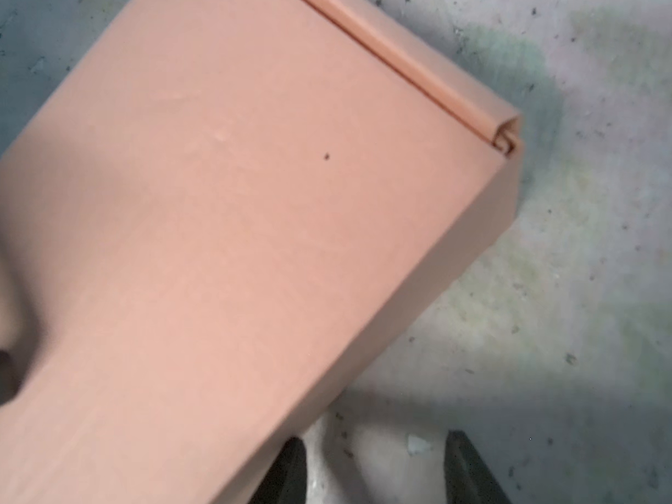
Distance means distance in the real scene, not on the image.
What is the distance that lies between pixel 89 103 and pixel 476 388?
12.6 centimetres

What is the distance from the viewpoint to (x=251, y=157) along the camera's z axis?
0.086 m

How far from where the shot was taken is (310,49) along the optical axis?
0.086 meters

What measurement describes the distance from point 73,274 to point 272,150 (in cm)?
5.6

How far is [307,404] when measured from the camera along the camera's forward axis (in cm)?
8.2

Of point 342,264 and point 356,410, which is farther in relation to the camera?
point 356,410

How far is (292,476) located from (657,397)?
88mm

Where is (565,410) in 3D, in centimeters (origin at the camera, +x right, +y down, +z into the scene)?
(5.8, 3.7, 9.0)

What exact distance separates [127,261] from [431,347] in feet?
0.259

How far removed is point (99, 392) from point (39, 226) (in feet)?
0.147

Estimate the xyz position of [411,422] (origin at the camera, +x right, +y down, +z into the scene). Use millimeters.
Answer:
(21, 44, 101)

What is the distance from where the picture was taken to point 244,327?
0.079 metres

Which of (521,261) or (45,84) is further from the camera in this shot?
(45,84)

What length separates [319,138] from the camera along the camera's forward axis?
81mm

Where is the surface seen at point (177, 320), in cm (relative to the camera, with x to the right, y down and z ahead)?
(-3.4, 1.4, 8.4)

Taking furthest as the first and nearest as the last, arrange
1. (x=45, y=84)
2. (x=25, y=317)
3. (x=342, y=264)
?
1. (x=45, y=84)
2. (x=25, y=317)
3. (x=342, y=264)

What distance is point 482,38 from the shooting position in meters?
0.111

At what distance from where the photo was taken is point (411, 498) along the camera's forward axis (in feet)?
0.324

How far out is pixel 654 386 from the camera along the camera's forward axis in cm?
8.4

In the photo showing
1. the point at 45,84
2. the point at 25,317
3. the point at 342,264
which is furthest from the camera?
the point at 45,84

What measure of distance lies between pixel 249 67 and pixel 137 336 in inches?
2.48

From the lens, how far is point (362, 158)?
3.04 inches
